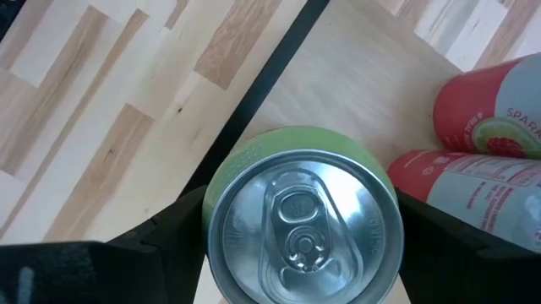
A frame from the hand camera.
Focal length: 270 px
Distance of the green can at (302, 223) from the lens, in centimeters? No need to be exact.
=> roughly 8 cm
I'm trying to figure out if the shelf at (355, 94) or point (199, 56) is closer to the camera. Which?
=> the shelf at (355, 94)
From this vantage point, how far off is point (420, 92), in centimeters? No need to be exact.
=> roughly 21 cm
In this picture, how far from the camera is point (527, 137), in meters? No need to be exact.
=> roughly 0.14 m
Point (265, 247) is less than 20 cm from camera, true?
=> yes
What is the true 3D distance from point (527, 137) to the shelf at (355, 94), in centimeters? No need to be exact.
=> roughly 10 cm
